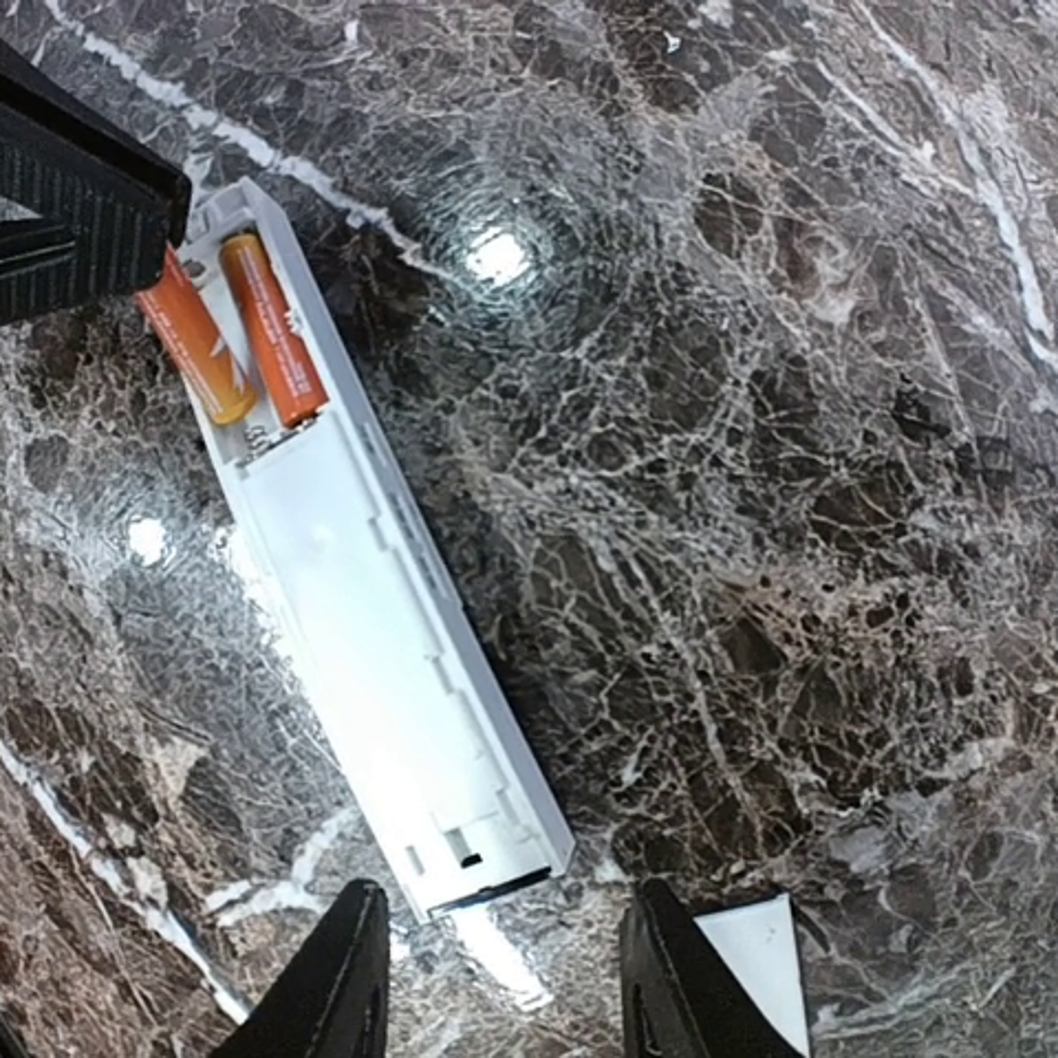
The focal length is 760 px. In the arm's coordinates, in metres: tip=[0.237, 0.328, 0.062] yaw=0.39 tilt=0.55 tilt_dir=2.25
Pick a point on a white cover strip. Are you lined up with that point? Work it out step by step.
White cover strip: at (759, 948)
Going straight down, the gripper lands at: (538, 848)
Error right in the image ≈ 0.043 m
Error up in the image ≈ -0.030 m
Image right, in the arm's axes = (cos(yaw), sin(yaw)) = (cos(0.39), sin(0.39)) = (0.925, 0.380)
Image up, in the arm's axes = (-sin(yaw), cos(yaw)) = (-0.380, 0.925)
Move = error right · image right + error up · image up = 0.043 · (0.925, 0.380) + (-0.030) · (-0.380, 0.925) = (0.051, -0.011) m
Goal = tip + move = (0.237, 0.328) + (0.051, -0.011) = (0.288, 0.317) m
Distance to move = √(0.051² + (-0.011)²) = 0.052 m
Lined up (within 0.02 m)? 0.052 ≥ 0.02, so no
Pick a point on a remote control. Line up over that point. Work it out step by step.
Remote control: at (384, 596)
Going straight down, the gripper lands at: (538, 848)
Error right in the image ≈ -0.026 m
Error up in the image ≈ 0.043 m
Image right, in the arm's axes = (cos(yaw), sin(yaw)) = (cos(0.39), sin(0.39)) = (0.925, 0.380)
Image up, in the arm's axes = (-sin(yaw), cos(yaw)) = (-0.380, 0.925)
Move = error right · image right + error up · image up = -0.026 · (0.925, 0.380) + 0.043 · (-0.380, 0.925) = (-0.040, 0.030) m
Goal = tip + move = (0.237, 0.328) + (-0.040, 0.030) = (0.197, 0.358) m
Distance to move = √((-0.040)² + 0.030²) = 0.050 m
Lined up already (within 0.02 m)? 0.050 ≥ 0.02, so no
